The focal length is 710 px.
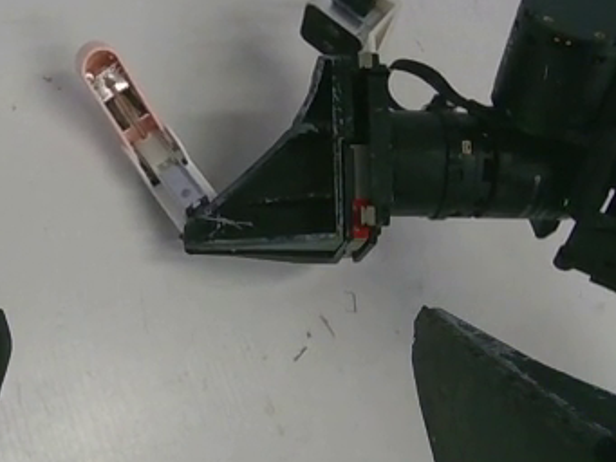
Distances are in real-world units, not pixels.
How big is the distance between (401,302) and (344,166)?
0.154 metres

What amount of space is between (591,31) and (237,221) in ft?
0.592

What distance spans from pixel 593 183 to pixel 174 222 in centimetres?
20.6

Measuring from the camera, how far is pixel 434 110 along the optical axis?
0.385 metres

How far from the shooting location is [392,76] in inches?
21.73

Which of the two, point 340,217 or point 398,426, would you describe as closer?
point 340,217

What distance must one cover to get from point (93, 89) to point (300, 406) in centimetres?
20.9

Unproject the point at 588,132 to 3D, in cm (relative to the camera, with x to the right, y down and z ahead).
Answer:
(13.0, -4.6, 35.4)

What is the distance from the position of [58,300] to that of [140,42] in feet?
0.554

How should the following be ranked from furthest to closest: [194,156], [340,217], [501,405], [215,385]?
[194,156] → [215,385] → [340,217] → [501,405]

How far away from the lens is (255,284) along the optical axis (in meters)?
0.413

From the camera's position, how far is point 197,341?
1.237 feet

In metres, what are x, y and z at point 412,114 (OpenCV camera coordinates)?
(0.052, -0.060, 0.375)

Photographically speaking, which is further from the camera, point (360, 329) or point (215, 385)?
point (360, 329)

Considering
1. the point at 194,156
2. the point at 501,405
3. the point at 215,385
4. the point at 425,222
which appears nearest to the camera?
the point at 501,405

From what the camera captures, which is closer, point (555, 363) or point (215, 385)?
point (215, 385)

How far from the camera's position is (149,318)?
363 mm

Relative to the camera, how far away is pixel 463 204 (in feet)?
1.238

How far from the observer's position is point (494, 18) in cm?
66.8

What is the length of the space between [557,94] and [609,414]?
274 mm

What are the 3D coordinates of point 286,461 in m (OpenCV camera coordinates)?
(-0.012, 0.126, 0.389)

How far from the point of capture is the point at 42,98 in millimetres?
364

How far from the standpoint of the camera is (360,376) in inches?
17.35
